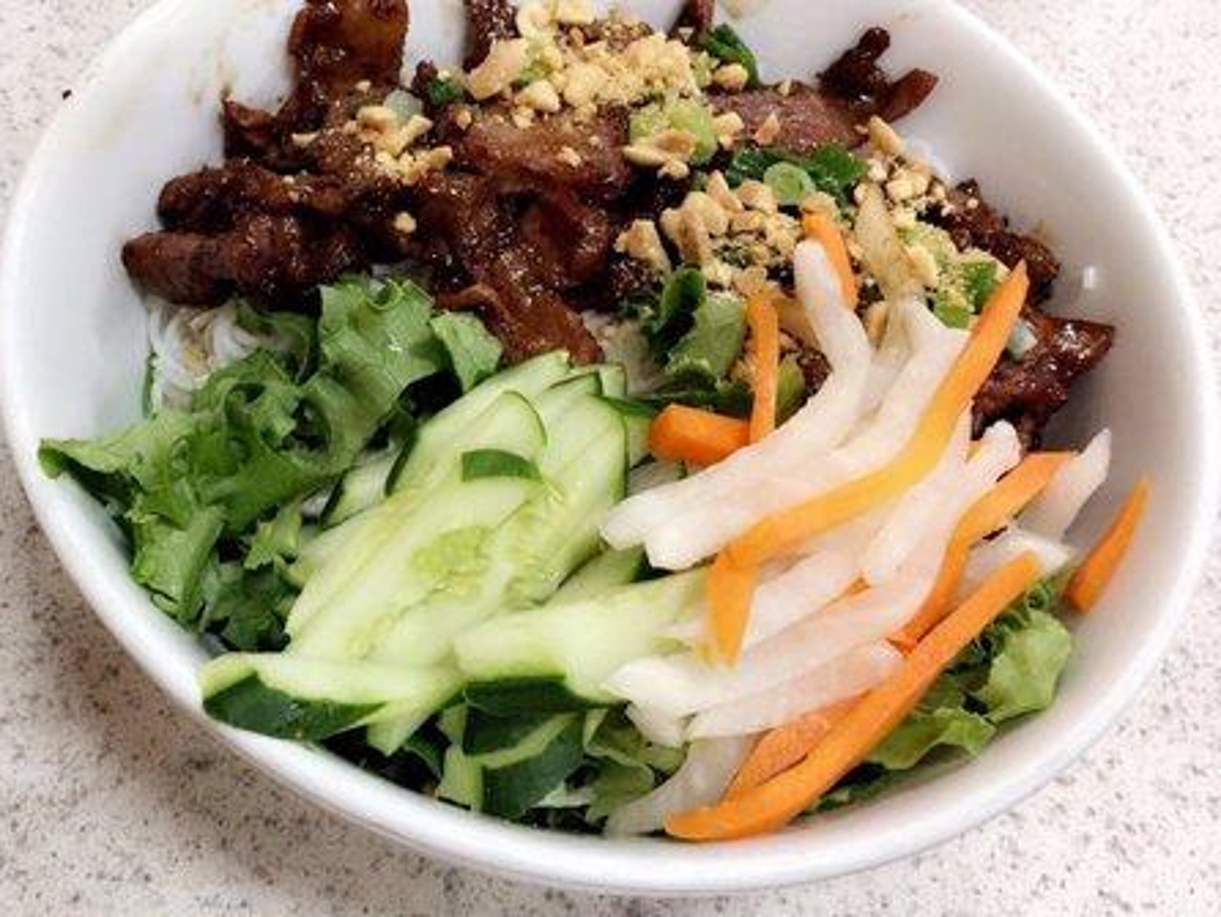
the orange carrot julienne near (871, 483)–the sliced cucumber near (316, 693) distance:
94 mm
the sliced cucumber near (316, 693) observed depth:
322 mm
farthest of the charred meat piece near (242, 261) and the orange carrot julienne near (871, 483):
the charred meat piece
real distance the cucumber slice with green skin near (527, 540) to the charred meat piece near (242, 261):
84 mm
